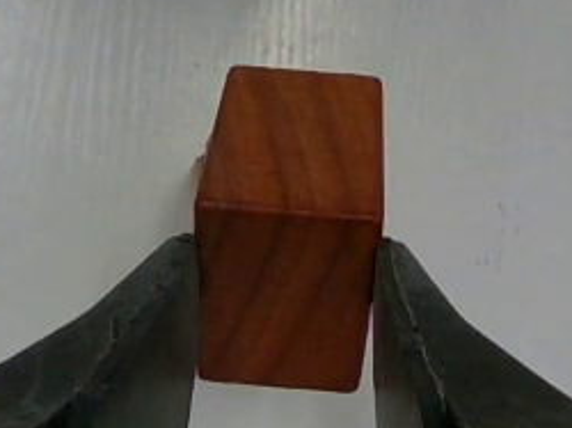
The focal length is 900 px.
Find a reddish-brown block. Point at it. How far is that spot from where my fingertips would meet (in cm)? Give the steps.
Where the fingertips would meet: at (286, 263), depth: about 14.9 cm
Reddish-brown block: at (287, 214), depth: about 13.8 cm
Ahead = object depth - fingertip depth = 13.8 - 14.9 = -1.1 cm
Right of the fingertips: about 0.1 cm
Down from the fingertips: about -0.9 cm
Distance = sqrt(ahead^2 + right^2 + down^2) = sqrt((-1.1)^2 + 0.1^2 + (-0.9)^2) = 1.4 cm
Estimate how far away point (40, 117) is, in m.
0.331
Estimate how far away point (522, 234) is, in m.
0.359
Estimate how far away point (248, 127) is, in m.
0.153
